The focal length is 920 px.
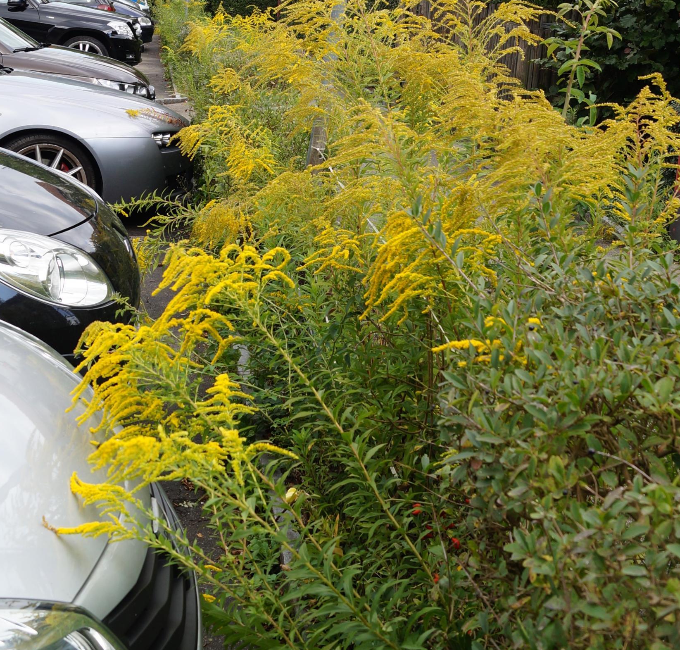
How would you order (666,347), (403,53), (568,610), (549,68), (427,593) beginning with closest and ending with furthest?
(568,610)
(666,347)
(427,593)
(403,53)
(549,68)

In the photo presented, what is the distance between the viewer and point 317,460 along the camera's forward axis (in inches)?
128

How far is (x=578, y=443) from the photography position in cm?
176

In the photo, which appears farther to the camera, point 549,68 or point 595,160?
point 549,68

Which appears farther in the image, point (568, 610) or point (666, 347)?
point (666, 347)

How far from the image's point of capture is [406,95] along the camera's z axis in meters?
3.70

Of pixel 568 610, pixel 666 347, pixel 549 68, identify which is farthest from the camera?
pixel 549 68

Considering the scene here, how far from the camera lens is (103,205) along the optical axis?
5.08 meters

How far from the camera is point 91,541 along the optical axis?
2.02 metres

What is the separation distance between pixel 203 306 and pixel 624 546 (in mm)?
1651

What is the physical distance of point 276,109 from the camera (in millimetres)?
6490

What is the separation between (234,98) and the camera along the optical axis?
722 centimetres

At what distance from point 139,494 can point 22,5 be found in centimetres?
1566

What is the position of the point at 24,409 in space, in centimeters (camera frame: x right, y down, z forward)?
(-79, 21, 232)

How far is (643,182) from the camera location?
290cm

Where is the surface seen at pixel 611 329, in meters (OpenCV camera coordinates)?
(0.58, 0.01, 1.94)

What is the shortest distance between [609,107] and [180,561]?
878cm

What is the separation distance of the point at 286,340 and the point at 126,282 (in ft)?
6.57

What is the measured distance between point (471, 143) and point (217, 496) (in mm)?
1577

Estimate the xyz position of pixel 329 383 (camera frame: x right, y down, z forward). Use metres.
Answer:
(-0.03, 0.18, 2.78)

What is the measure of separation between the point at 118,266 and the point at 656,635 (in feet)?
11.9

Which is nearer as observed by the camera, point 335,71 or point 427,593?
point 427,593

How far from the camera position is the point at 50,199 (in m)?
4.64
